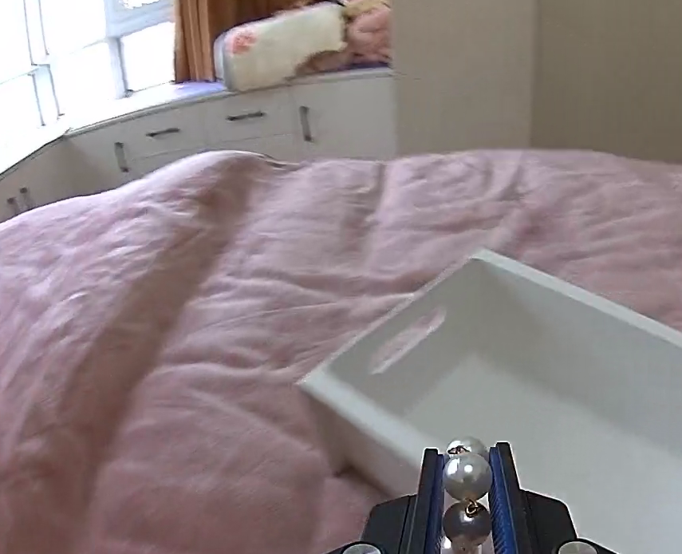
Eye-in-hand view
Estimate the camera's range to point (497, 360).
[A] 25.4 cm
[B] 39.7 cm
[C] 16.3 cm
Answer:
[B] 39.7 cm
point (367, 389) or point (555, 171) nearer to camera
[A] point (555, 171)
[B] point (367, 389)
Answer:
[B] point (367, 389)
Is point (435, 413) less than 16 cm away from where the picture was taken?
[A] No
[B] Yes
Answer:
[A] No
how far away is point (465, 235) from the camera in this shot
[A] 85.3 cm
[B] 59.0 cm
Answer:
[B] 59.0 cm
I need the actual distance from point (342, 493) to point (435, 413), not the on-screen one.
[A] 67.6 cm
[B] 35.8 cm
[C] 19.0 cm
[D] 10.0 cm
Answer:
[D] 10.0 cm
